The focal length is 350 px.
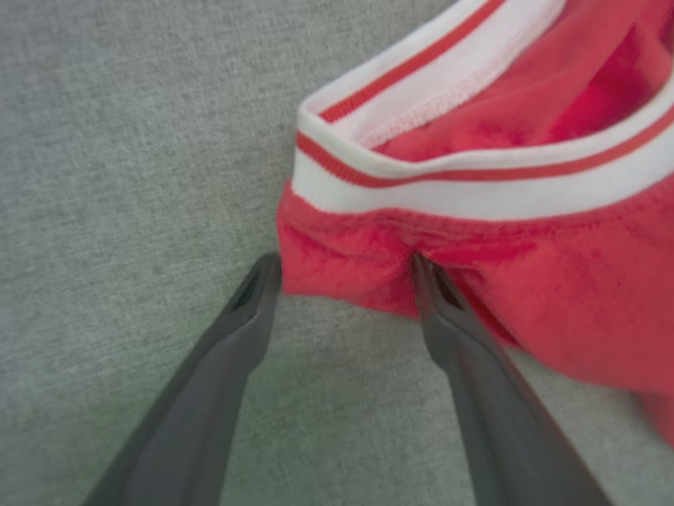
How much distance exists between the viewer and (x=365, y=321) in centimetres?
9.5

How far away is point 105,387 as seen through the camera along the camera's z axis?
8.9cm

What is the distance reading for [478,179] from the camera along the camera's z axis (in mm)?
84

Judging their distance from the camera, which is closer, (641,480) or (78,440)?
(78,440)

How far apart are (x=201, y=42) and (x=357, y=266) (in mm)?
72

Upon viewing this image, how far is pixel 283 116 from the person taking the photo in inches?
3.51

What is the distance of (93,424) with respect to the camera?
0.293ft

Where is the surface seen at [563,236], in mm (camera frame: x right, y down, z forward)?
(61, -4, 92)

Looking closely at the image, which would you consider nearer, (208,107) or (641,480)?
(208,107)

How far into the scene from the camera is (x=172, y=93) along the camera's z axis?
0.086m

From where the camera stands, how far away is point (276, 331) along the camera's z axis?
0.304 ft

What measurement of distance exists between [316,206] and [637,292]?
0.092 metres

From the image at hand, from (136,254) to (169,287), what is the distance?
0.040ft

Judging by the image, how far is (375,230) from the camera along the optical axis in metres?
0.089

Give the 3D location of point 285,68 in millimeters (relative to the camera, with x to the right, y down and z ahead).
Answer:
(-14, -49, 89)

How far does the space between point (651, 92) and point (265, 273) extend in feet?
0.375

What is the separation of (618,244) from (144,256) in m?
0.128

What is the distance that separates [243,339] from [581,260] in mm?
90

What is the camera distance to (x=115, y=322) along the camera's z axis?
0.088 metres

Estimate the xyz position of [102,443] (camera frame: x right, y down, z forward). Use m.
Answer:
(-0.063, 0.051, 0.090)
